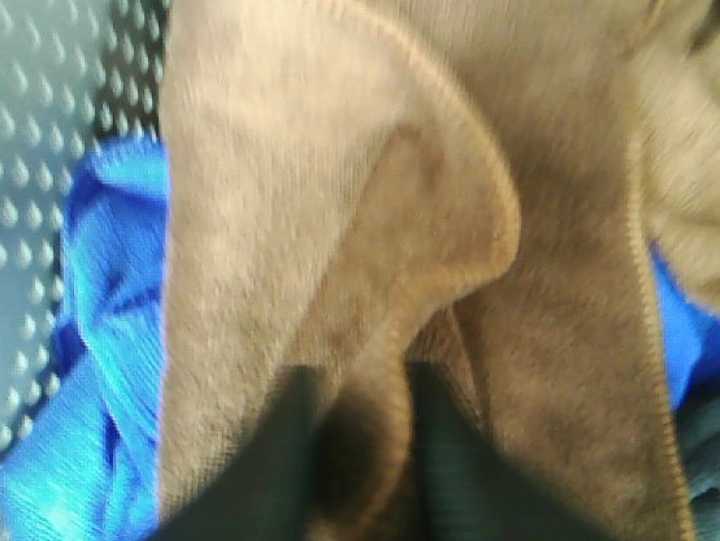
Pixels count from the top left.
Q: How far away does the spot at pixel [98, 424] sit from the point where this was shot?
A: 0.178 metres or so.
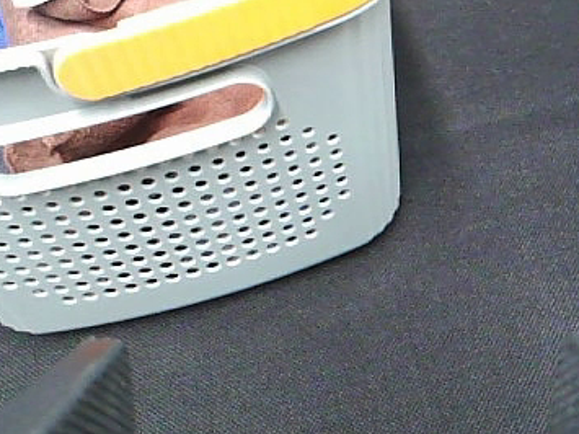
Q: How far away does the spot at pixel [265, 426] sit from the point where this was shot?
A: 0.381 metres or so.
